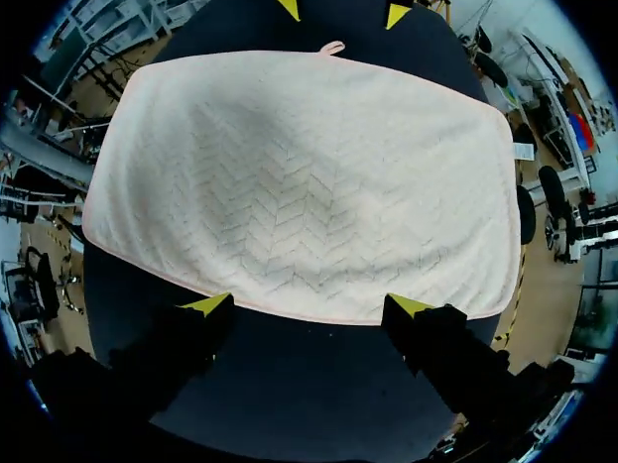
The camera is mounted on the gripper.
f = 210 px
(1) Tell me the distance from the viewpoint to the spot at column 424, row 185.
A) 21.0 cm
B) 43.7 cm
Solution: A
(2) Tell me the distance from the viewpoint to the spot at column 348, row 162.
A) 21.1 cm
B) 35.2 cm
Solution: A
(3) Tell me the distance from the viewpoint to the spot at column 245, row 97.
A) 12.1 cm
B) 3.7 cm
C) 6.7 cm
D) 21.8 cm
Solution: D
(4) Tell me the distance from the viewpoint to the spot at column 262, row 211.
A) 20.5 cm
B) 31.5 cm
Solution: A
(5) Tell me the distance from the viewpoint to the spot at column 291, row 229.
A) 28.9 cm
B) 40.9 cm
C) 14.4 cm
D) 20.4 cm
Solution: D
